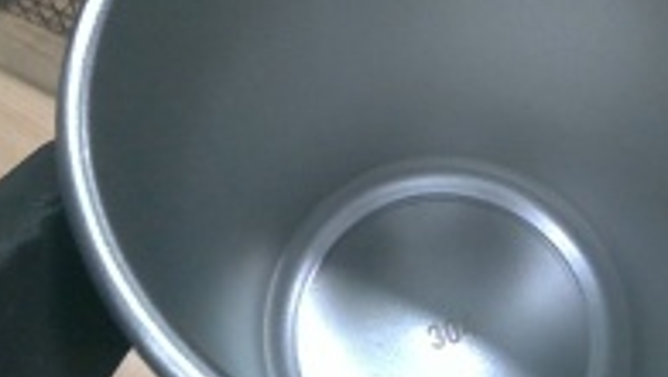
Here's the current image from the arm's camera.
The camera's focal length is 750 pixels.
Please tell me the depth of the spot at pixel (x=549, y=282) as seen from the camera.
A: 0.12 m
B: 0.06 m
A
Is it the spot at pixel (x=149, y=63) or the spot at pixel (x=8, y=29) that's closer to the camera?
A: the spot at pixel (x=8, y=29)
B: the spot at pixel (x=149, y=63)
B
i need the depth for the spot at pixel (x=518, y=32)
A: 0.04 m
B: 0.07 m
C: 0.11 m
C
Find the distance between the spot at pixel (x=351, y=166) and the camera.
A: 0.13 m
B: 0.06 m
A
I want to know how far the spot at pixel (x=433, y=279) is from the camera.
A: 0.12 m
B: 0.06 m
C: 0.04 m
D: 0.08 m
A
